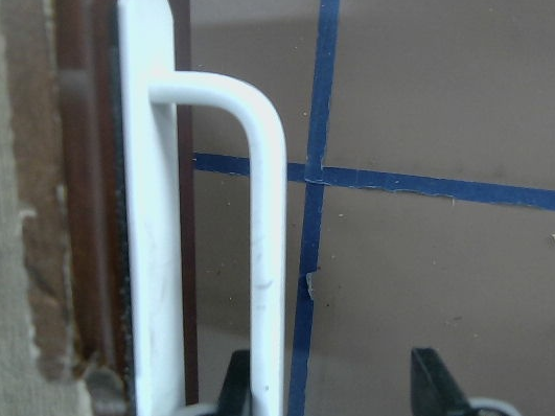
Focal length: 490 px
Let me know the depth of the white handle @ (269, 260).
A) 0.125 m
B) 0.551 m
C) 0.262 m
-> A
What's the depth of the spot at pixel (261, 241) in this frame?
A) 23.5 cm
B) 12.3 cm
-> B
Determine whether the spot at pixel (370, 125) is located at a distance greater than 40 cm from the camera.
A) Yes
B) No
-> B
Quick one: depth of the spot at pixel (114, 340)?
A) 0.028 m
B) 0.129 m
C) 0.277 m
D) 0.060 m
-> B
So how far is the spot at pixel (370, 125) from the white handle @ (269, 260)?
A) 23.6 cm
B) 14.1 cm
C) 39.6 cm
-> B
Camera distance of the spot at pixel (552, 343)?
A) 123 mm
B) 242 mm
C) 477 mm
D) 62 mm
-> B
